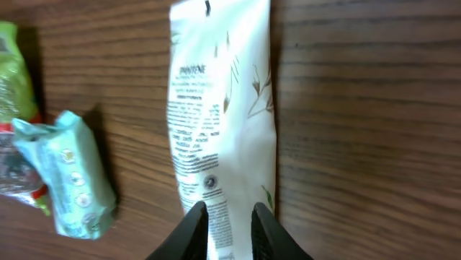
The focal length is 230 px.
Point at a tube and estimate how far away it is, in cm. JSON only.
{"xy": [220, 109], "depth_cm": 11.6}
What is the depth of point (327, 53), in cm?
12.7
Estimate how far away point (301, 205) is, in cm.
16.2
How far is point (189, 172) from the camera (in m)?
0.125
